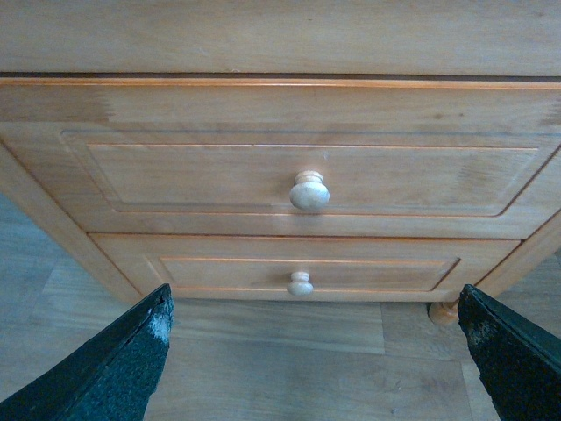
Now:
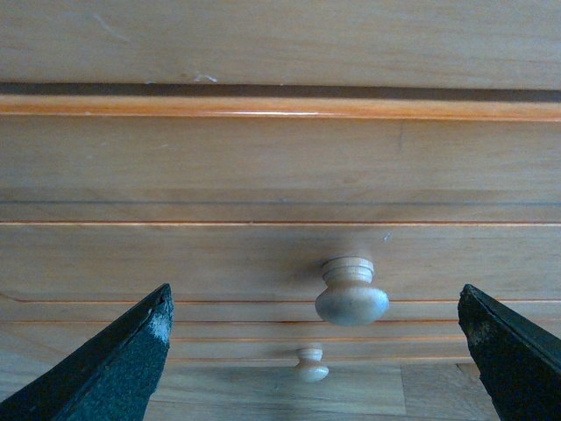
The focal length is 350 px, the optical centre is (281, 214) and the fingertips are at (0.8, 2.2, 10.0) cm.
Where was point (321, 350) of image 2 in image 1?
[308, 273]
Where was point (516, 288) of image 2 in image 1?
[416, 202]
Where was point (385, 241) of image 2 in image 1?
[325, 158]
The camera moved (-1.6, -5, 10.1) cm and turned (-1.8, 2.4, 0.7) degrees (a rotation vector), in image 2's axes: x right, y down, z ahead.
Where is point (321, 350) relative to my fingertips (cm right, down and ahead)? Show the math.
Match in image 1: (308, 273)
Lens distortion: small
Corrected for the turn = (308, 273) rotated by (1.8, -2.4, -0.7) degrees = (294, 261)
Disparity in y = 261 − 350 = -89 px
Pixels from centre = 261 − 214 = 47 px
Depth = (focal length × move down − pixels from centre × move ahead) ÷ disparity = (350 × (-5) − 47 × 10.1) ÷ (-89) = (-1750 − 474.7) ÷ (-89) = -2224.7 ÷ (-89) = 25.0 cm
Right of the camera = (x − centre x) × depth ÷ focal length = (321 − 281) × 25.0 ÷ 350 = 2.9 cm
Down from the camera = (y − centre y) × depth ÷ focal length = (350 − 214) × 25.0 ÷ 350 = 9.7 cm
Offset = (right, down, depth) − fingertips = (2.9, 9.7, 25.0) − (0.8, 2.2, 10.0) = (2.1, 7.5, 15.0) cm
Between the fingers? no
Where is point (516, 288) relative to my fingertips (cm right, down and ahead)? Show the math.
Match in image 1: (416, 202)
Lens distortion: small
Corrected for the turn = (416, 202) rotated by (1.8, -2.4, -0.7) degrees = (399, 190)
Disparity in x = 399 − 516 = -117 px
Pixels from centre = 399 − 281 = 118 px
Depth = (focal length × move right − pixels from centre × move ahead) ÷ disparity = (350 × (-1.6) − 118 × 10.1) ÷ (-117) = (-560 − 1191.8) ÷ (-117) = -1751.8 ÷ (-117) = 15.0 cm
Right of the camera = (x − centre x) × depth ÷ focal length = (516 − 281) × 15.0 ÷ 350 = 10.1 cm
Down from the camera = (y − centre y) × depth ÷ focal length = (288 − 214) × 15.0 ÷ 350 = 3.2 cm
Offset = (right, down, depth) − fingertips = (10.1, 3.2, 15.0) − (0.8, 2.2, 10.0) = (9.3, 1.0, 5.0) cm
Between the fingers? no
